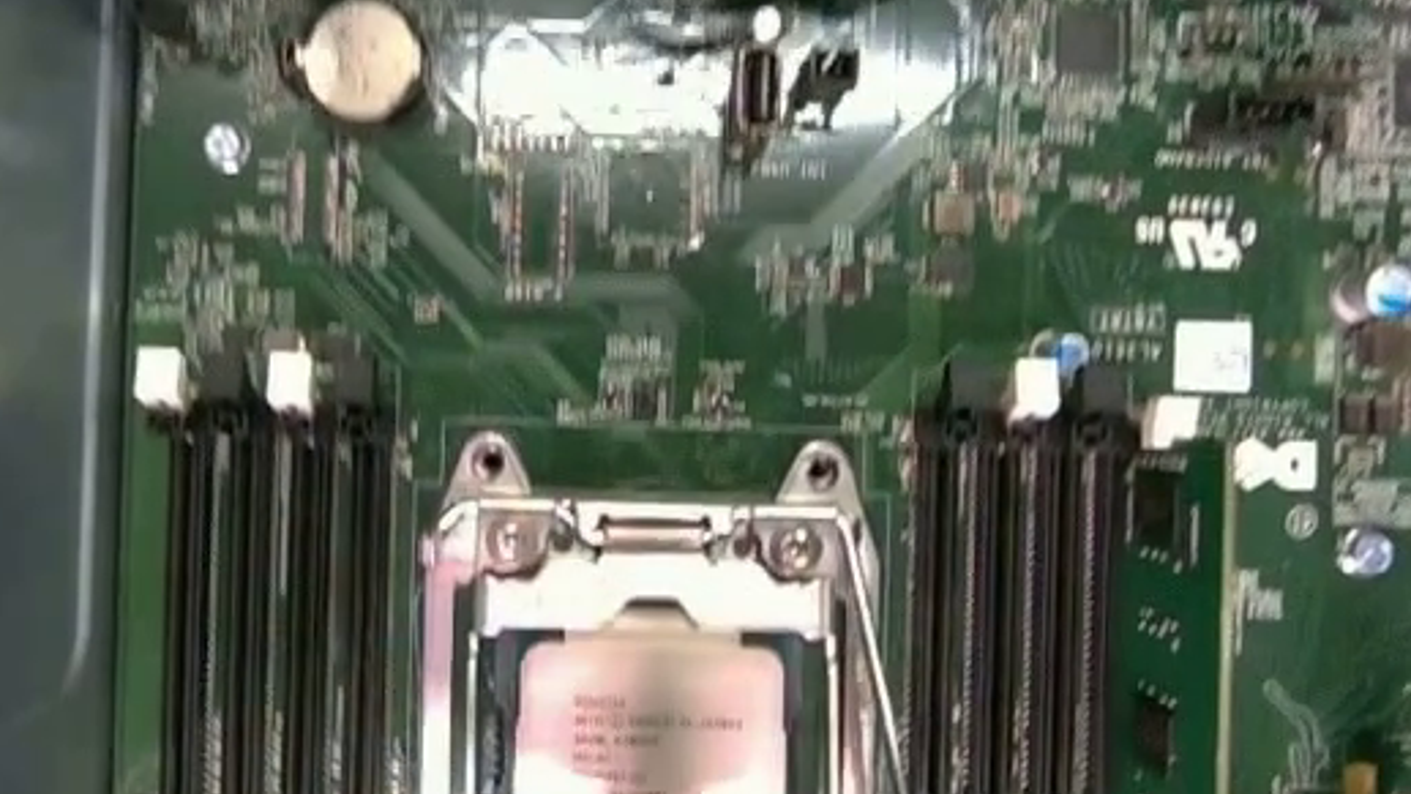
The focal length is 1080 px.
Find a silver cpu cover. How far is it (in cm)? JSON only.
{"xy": [637, 658], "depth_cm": 17.4}
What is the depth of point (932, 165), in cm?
18.3
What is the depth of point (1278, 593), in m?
0.181
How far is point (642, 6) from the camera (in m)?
0.184
